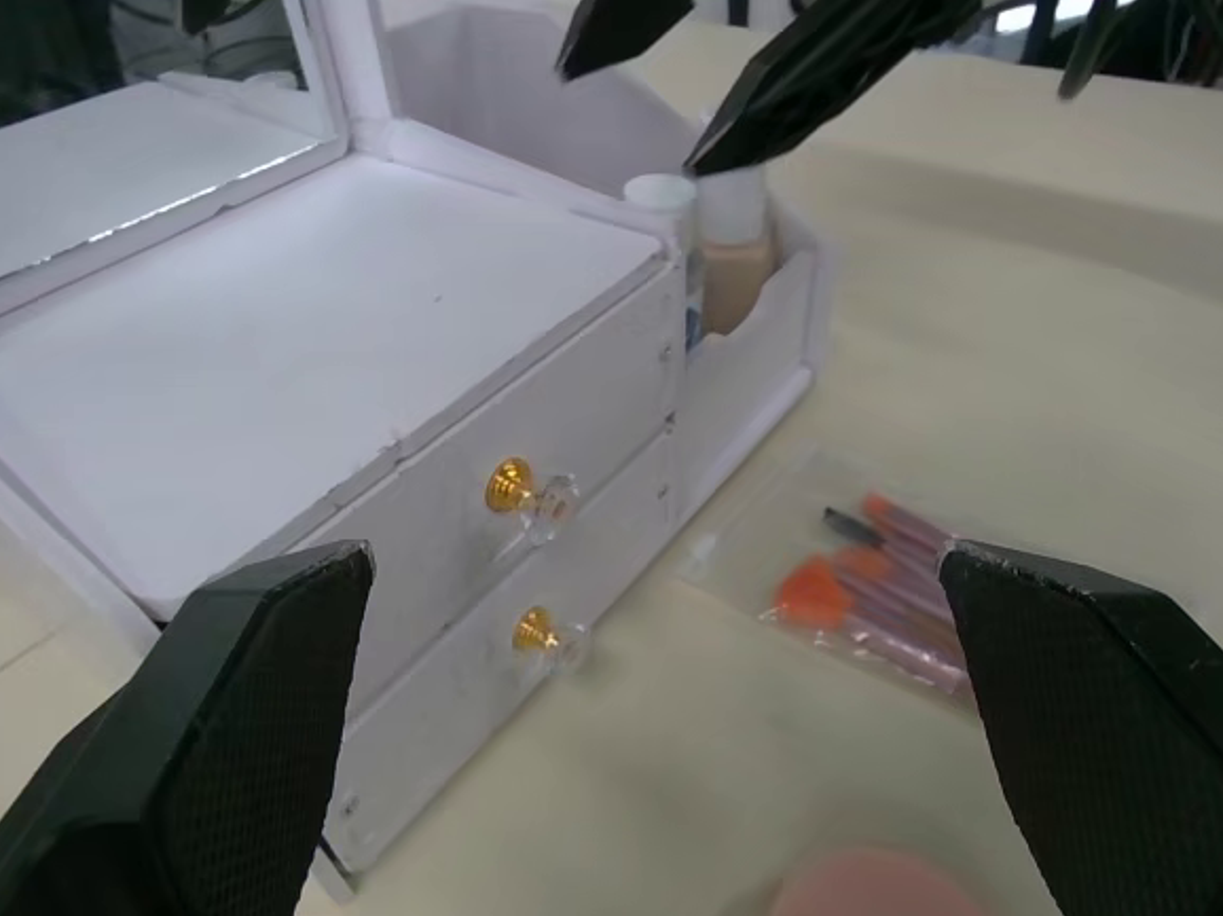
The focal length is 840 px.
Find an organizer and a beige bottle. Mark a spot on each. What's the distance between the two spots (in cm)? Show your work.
Organizer: pixel (413, 356), depth ~ 19.1 cm
Beige bottle: pixel (737, 240), depth ~ 30.4 cm
Difference across the image ~ 11.3 cm
Depth difference = 30.4 - 19.1 = 11.3 cm
Total distance = sqrt(difference across the image**2 + depth difference**2) = sqrt(11.3**2 + 11.3**2) = 16.0 cm
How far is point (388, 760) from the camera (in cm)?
20.8
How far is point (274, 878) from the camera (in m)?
0.070
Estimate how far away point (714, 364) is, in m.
0.289
